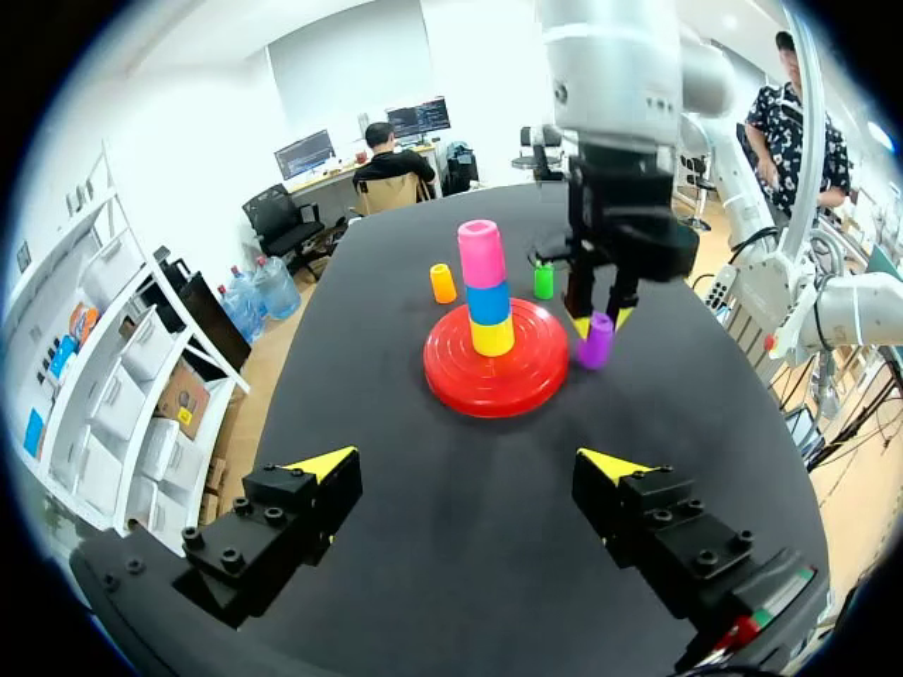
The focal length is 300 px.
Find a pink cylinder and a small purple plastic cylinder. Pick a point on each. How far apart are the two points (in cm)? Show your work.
Pink cylinder: pixel (481, 250), depth ≈ 24.3 cm
Small purple plastic cylinder: pixel (594, 351), depth ≈ 30.4 cm
Offset across the image ≈ 15.5 cm
Depth offset = 30.4 - 24.3 = 6.1 cm
Distance = √(offset across the image² + depth offset²) = √(15.5² + 6.1²) = 16.7 cm
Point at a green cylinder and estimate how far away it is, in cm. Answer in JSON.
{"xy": [543, 275], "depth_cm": 39.8}
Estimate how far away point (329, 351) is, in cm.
41.7
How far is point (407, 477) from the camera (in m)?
0.268
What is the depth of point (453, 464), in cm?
27.2
